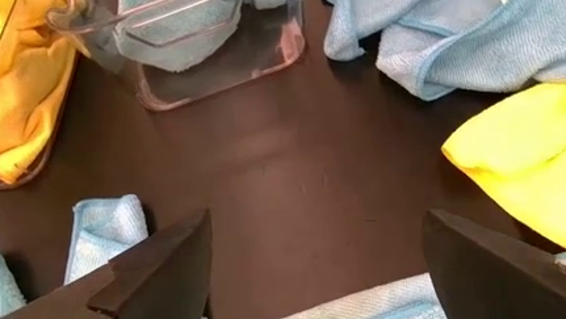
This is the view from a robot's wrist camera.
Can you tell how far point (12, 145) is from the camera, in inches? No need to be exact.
Approximately 13 inches.
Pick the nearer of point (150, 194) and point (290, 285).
Point (290, 285).
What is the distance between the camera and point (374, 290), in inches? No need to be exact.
Approximately 10 inches.
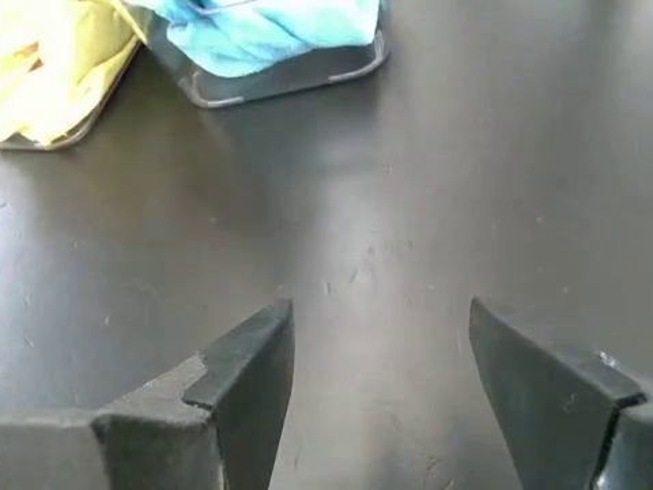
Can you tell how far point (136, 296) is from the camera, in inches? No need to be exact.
Approximately 10 inches.
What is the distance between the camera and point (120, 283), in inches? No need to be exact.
Approximately 10 inches.
